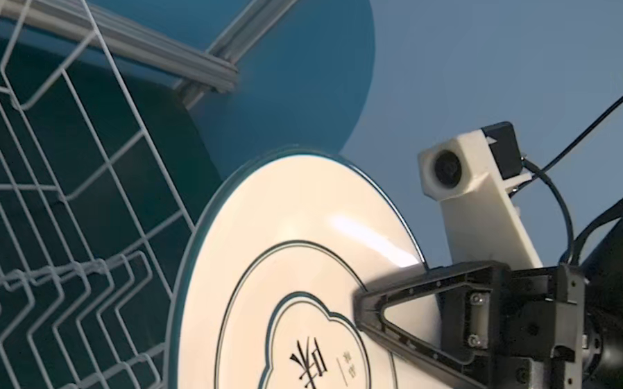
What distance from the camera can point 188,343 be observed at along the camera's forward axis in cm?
13.3

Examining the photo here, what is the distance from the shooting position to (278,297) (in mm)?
189

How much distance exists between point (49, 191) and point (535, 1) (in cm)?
63.3

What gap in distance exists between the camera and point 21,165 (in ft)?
1.366

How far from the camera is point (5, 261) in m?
0.341

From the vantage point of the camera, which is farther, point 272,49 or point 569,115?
point 272,49

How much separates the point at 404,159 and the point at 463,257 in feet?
1.539

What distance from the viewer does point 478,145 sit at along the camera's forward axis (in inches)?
11.18

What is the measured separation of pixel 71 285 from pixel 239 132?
1.633 feet

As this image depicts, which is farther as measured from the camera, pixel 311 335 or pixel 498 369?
pixel 498 369

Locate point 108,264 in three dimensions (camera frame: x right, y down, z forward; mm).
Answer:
(-208, 66, 443)

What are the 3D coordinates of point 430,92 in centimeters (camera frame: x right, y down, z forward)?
(15.6, -12.4, 75.7)

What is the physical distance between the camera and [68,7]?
1.598 feet

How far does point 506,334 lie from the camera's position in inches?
10.47

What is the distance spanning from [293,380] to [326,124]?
63.9cm

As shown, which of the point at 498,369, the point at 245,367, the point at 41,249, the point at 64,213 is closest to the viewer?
the point at 245,367

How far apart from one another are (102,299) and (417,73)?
54.6cm

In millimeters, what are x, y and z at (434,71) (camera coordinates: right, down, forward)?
(160, -151, 755)

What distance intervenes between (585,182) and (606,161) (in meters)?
0.028

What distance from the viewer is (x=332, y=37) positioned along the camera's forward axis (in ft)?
2.625

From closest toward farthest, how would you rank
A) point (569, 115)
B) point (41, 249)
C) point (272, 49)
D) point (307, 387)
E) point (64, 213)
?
1. point (307, 387)
2. point (41, 249)
3. point (64, 213)
4. point (569, 115)
5. point (272, 49)

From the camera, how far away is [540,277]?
0.272 meters

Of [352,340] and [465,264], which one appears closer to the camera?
[352,340]
